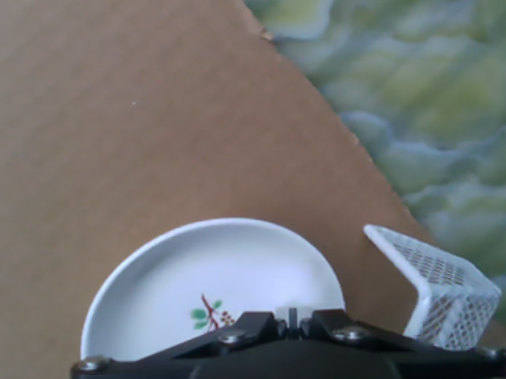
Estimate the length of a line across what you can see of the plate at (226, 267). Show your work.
Physical span: about 8.5 cm
Edge pixels: (89, 310), (318, 252)
Span in the image = sqrt((318 - 89)^2 + (310 - 252)^2) = 236 px
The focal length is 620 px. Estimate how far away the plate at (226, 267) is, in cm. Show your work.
Distance from the camera = focal length * physical span / span in the image = 620 * 8.5 / 236 = 22.3 cm
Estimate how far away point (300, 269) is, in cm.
24.5
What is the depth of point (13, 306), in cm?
23.3
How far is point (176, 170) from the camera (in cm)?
23.7
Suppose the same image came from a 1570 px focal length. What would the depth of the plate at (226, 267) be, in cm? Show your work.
Distance from the camera = focal length * physical span / span in the image = 1570 * 8.5 / 236 = 56.5 cm
